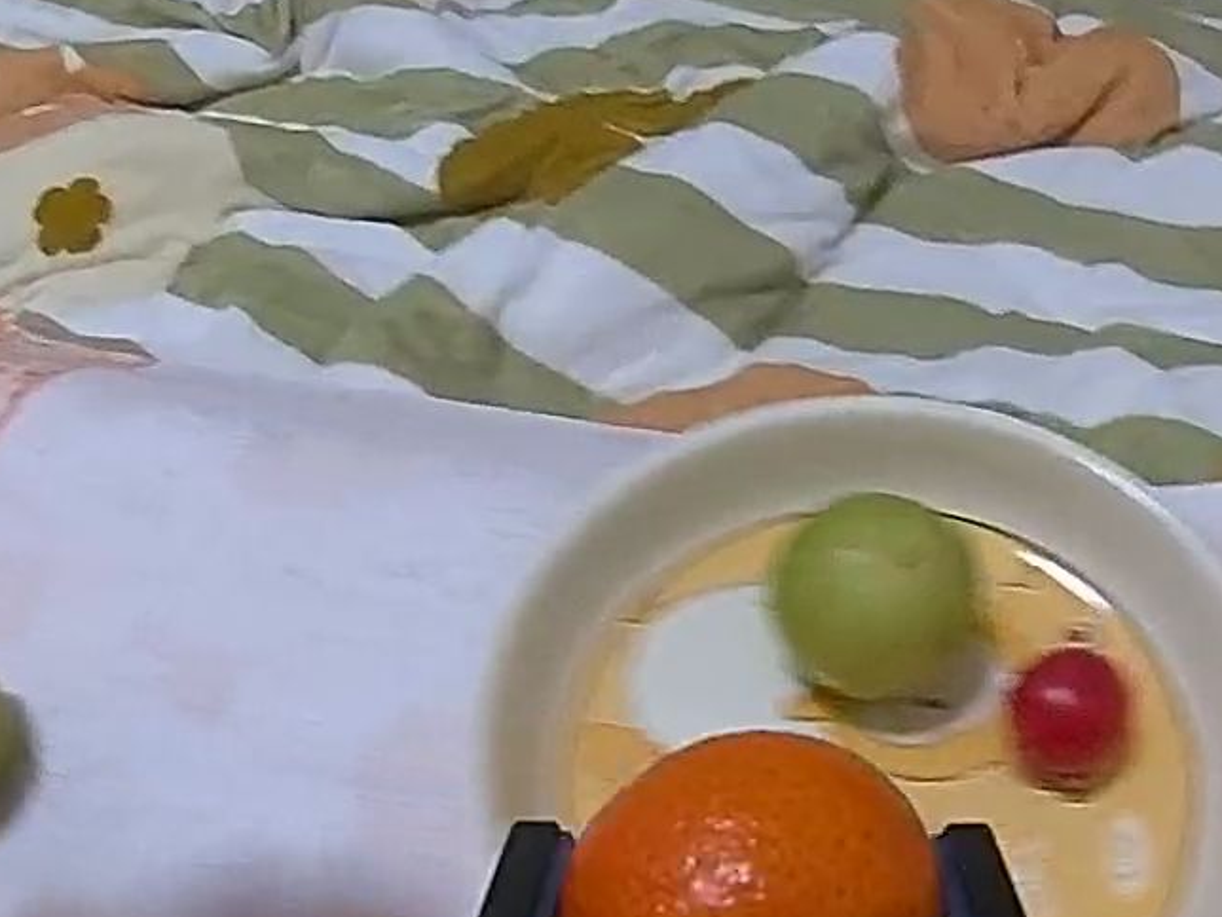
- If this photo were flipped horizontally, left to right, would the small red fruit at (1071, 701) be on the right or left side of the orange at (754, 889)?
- Left.
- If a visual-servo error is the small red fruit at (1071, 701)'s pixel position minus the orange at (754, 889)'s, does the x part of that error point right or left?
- Right.
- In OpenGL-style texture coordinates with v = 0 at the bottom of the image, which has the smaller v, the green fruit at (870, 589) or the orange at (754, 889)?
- The orange.
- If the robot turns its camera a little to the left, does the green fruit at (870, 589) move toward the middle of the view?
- No.
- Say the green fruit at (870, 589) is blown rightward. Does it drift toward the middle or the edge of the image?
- The edge.
